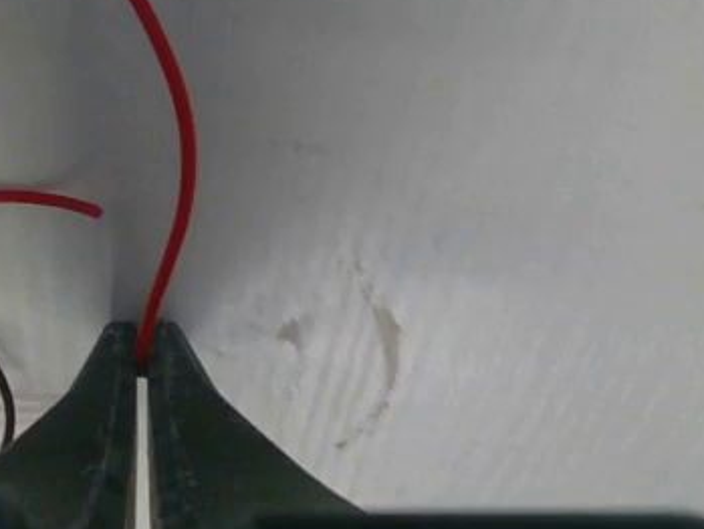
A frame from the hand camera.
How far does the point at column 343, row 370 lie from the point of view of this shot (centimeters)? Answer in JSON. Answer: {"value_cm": 15.2}
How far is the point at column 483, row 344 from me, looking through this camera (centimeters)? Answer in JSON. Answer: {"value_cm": 15.0}
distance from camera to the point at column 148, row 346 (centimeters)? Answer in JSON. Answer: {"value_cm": 13.2}
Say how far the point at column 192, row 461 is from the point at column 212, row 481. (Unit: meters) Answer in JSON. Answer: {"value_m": 0.006}
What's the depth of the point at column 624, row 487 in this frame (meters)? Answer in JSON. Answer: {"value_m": 0.173}
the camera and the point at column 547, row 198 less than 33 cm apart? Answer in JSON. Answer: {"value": true}
